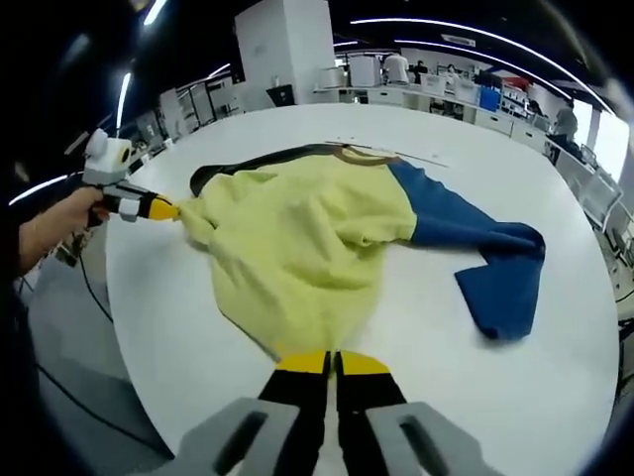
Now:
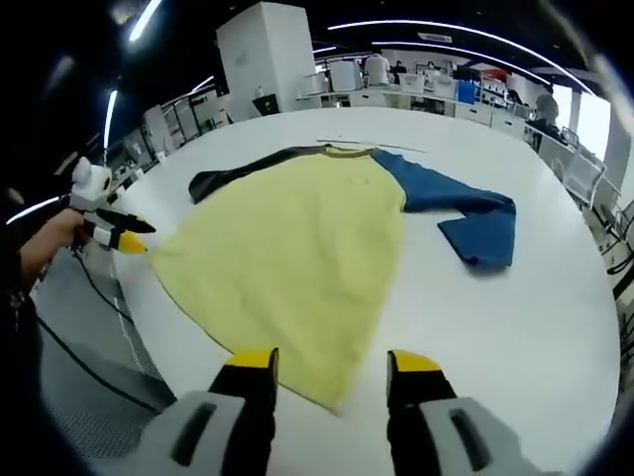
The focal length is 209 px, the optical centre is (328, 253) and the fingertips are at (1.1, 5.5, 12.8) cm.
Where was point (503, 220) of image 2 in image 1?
[529, 270]
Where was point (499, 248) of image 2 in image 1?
[520, 311]
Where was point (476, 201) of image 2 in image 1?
[501, 243]
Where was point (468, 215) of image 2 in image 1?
[489, 261]
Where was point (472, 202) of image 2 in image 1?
[495, 244]
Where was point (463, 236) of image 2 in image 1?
[481, 292]
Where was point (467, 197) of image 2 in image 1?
[490, 236]
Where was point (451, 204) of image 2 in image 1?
[470, 242]
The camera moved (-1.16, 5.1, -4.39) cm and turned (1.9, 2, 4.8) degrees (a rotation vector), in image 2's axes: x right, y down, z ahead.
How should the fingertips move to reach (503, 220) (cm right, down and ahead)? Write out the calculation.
In image 1: (529, 270)
Lens distortion: too large to triangulate
Depth ≈ 20.8 cm
Right of the camera ≈ 24.0 cm
Down from the camera ≈ -4.5 cm
Offset = (right, down, depth) - fingertips = (24.0, -4.5, 20.8) - (1.1, 5.5, 12.8) = (22.9, -10.0, 8.0) cm
Between the fingers? no
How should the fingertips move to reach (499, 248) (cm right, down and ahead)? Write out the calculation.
In image 1: (520, 311)
Lens distortion: too large to triangulate
Depth ≈ 18.5 cm
Right of the camera ≈ 20.2 cm
Down from the camera ≈ -0.6 cm
Offset = (right, down, depth) - fingertips = (20.2, -0.6, 18.5) - (1.1, 5.5, 12.8) = (19.1, -6.1, 5.7) cm
Between the fingers? no
